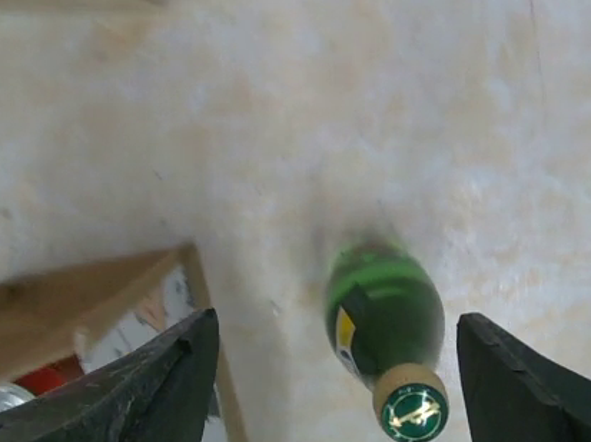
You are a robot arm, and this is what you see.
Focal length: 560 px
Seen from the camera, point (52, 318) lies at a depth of 30.3cm.
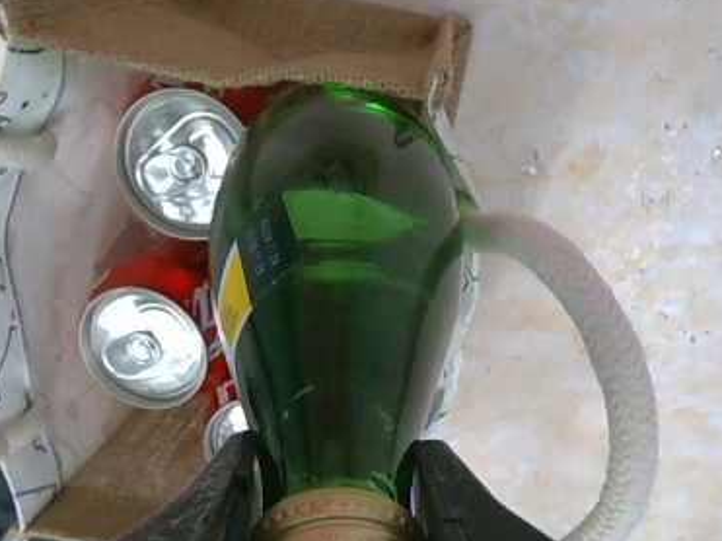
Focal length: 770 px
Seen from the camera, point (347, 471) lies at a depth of 12.3cm.
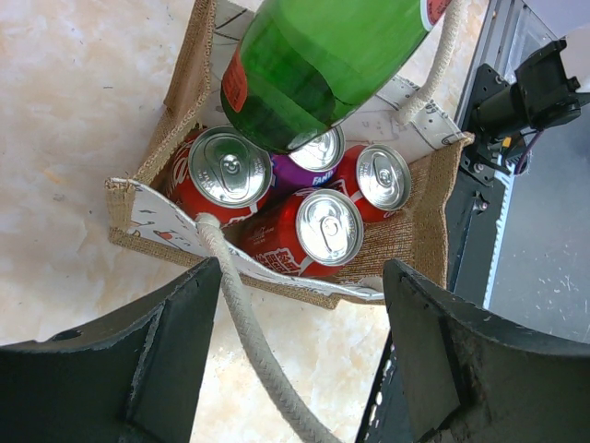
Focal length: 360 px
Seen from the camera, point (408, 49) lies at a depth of 15.0cm.
